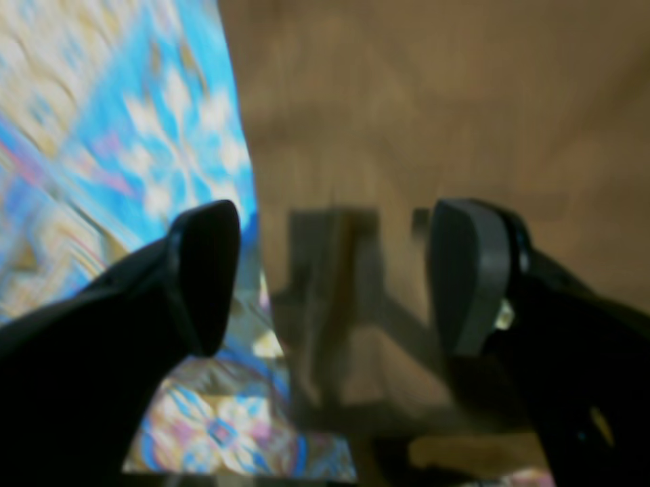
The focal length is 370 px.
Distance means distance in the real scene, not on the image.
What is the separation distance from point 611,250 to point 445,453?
11.6 centimetres

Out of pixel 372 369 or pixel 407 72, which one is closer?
pixel 407 72

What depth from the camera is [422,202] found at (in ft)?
0.488

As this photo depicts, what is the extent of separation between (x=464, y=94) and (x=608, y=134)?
0.185 ft

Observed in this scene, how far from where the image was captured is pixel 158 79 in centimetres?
15.8

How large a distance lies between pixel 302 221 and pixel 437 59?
0.083 m

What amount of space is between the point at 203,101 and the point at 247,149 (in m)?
0.027

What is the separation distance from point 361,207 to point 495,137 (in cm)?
5.9

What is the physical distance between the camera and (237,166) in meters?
0.159

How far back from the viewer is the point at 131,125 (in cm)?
16.4

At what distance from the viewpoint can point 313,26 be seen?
0.143 meters

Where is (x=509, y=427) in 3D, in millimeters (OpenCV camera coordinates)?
(84, 84, 161)

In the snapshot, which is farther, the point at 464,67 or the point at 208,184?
the point at 208,184

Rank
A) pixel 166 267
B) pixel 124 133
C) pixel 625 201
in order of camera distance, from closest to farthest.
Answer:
pixel 166 267, pixel 625 201, pixel 124 133

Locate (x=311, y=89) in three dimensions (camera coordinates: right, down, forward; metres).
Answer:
(-0.005, -0.061, 0.148)

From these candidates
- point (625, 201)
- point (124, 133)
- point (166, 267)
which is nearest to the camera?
point (166, 267)

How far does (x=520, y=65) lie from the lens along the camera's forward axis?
133mm

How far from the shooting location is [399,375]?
0.166 m

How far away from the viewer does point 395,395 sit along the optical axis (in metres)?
0.168

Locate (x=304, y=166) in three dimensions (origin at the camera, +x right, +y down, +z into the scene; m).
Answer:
(-0.008, -0.032, 0.154)

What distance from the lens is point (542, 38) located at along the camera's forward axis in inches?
5.09

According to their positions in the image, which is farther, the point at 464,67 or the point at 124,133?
the point at 124,133

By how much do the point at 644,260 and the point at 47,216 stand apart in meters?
0.262
